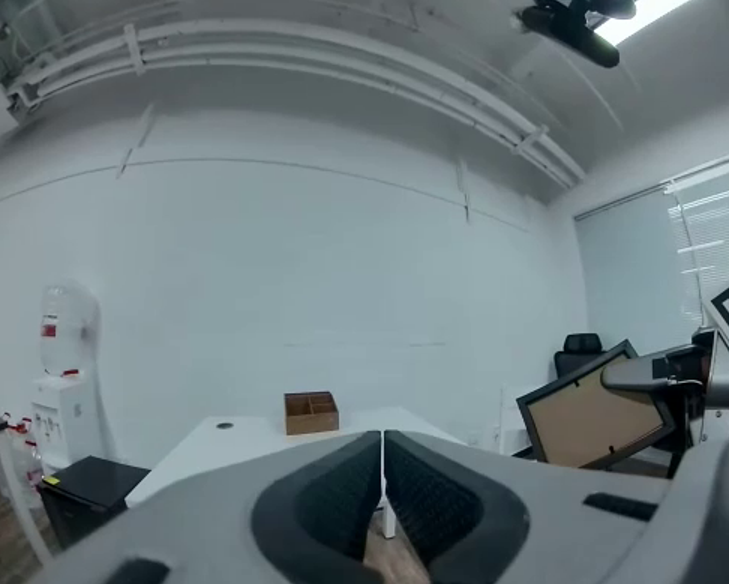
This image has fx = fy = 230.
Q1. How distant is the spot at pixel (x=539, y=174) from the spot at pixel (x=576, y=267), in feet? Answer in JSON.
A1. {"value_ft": 5}

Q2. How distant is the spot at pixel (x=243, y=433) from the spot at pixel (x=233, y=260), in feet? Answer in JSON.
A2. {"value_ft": 3}

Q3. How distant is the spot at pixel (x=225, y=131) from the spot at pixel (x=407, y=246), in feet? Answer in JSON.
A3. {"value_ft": 5}

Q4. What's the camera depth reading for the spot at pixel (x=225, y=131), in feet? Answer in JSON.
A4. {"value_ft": 4}

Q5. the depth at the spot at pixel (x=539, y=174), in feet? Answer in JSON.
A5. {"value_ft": 8}

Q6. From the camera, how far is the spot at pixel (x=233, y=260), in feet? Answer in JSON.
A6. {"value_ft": 4}

